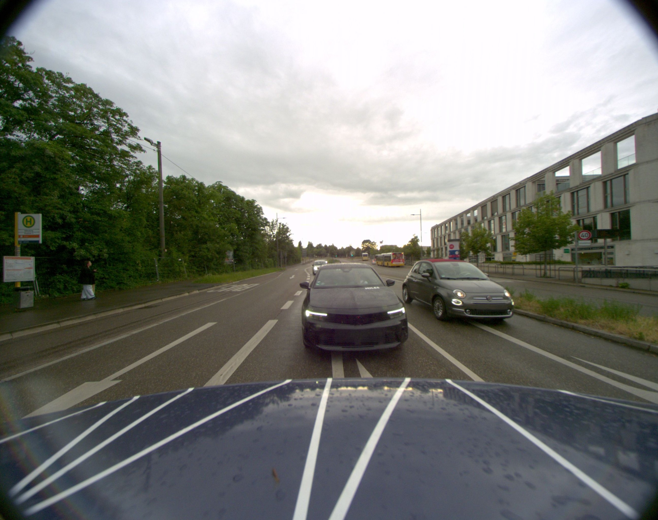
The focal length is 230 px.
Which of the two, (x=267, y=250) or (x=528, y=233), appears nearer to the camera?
(x=528, y=233)

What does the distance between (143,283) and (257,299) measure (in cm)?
1098

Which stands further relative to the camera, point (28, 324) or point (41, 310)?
point (41, 310)

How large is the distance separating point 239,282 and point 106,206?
9.65 meters

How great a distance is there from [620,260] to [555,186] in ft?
47.0

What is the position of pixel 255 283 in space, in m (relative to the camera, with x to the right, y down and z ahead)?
(-6.04, 1.70, 18.55)

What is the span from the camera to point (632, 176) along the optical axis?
24440 millimetres

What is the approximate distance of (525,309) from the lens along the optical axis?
7.05 metres

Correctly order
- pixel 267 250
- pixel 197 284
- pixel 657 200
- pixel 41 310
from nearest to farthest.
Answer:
pixel 41 310 → pixel 197 284 → pixel 657 200 → pixel 267 250

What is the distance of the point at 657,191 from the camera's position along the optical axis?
75.1ft

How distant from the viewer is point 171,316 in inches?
315

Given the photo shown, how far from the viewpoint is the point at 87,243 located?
39.8 feet

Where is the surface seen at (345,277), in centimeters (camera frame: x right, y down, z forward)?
(34, 33, 514)

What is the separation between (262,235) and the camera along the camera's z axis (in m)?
49.1

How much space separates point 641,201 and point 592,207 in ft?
17.0

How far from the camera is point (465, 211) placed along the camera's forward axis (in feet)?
214

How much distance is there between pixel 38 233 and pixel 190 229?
1536cm

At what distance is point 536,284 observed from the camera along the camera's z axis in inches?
601

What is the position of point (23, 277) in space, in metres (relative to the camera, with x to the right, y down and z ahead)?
(-10.53, 0.50, 7.92)

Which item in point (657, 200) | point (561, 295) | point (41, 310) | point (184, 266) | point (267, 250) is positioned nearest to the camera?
point (41, 310)

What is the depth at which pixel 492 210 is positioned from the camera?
5145 cm

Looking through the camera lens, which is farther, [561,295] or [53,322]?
[561,295]

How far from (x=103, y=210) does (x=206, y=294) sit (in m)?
6.90
